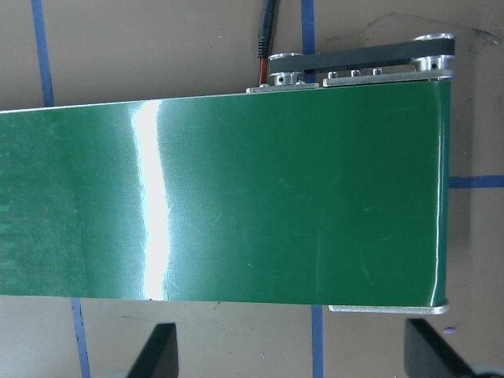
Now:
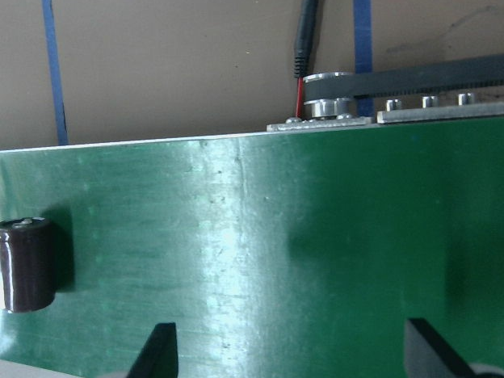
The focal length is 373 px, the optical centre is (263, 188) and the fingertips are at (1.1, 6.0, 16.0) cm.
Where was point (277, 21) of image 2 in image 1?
[244, 13]
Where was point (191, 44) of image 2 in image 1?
[172, 27]
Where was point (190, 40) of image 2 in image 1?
[171, 24]
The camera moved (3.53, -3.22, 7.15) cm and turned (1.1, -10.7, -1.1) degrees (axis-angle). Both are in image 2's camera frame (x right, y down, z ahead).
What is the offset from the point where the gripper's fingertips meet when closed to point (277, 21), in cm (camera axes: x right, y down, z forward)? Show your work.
In image 1: (244, 13)
Lens distortion: small
Without the rotation = (244, 13) rotated by (-1.1, 10.7, 1.1) degrees = (317, 21)
Disparity in x = 317 - 277 = 40 px
Pixels from centre = 317 - 263 = 54 px
Depth = (focal length × move right - pixels from centre × move ahead) / disparity = (373 × 3.53 - 54 × 7.15) / 40 = (1316.69 - 386.1) / 40 = 930.59 / 40 = 23.3 cm
Right of the camera = (x - centre x) × depth / focal length = (277 - 263) × 23.3 / 373 = 0.9 cm
Down from the camera = (y - centre y) × depth / focal length = (21 - 188) × 23.3 / 373 = -10.4 cm
From the fingertips = (right, down, depth) - fingertips = (0.9, -10.4, 23.3) - (1.1, 6.0, 16.0) = (-0.2, -16.4, 7.3) cm
Between the fingers? no
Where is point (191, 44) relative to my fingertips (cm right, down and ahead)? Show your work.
In image 1: (172, 27)
Lens distortion: small
Without the rotation = (172, 27) rotated by (-1.1, 10.7, 1.1) degrees = (247, 39)
Disparity in x = 247 - 191 = 56 px
Pixels from centre = 247 - 263 = -16 px
Depth = (focal length × move right - pixels from centre × move ahead) / disparity = (373 × 3.53 - (-16) × 7.15) / 56 = (1316.69 - (-114.4)) / 56 = 1431.09 / 56 = 25.6 cm
Right of the camera = (x - centre x) × depth / focal length = (191 - 263) × 25.6 / 373 = -4.9 cm
Down from the camera = (y - centre y) × depth / focal length = (44 - 188) × 25.6 / 373 = -9.9 cm
From the fingertips = (right, down, depth) - fingertips = (-4.9, -9.9, 25.6) - (1.1, 6.0, 16.0) = (-6.0, -15.9, 9.6) cm
Between the fingers? no
